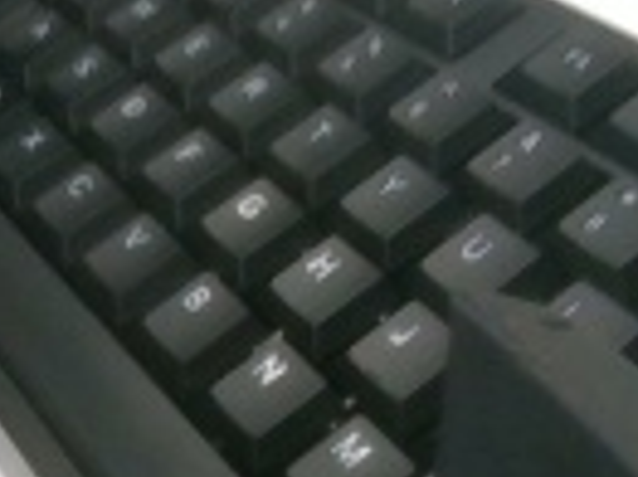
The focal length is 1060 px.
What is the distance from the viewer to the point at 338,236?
0.182 meters

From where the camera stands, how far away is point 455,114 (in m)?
0.190

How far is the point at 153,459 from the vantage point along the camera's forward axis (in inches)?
6.16

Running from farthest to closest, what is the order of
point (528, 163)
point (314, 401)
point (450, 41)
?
1. point (450, 41)
2. point (528, 163)
3. point (314, 401)

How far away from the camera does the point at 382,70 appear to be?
19.9 cm

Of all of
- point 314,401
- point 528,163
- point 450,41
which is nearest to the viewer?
point 314,401

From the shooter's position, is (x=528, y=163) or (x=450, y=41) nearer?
(x=528, y=163)

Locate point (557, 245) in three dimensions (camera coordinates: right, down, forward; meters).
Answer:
(0.035, 0.001, 0.172)

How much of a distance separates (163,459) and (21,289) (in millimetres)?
45

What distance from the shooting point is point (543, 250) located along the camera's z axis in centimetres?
17.4

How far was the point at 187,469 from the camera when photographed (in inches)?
6.08

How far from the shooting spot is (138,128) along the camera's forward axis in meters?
0.201

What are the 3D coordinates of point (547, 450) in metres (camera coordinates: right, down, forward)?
(0.017, 0.016, 0.083)

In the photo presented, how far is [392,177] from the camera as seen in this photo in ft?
0.599

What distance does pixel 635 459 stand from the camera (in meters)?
0.075

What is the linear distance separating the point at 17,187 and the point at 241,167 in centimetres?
4.4

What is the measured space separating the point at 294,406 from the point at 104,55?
9.5 centimetres

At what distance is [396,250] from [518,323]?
0.081 metres

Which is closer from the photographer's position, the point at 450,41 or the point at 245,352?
the point at 245,352

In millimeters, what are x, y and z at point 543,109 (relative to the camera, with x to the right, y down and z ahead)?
(37, -22, 192)

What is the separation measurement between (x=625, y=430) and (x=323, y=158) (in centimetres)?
11.5

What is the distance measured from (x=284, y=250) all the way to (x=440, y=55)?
53mm
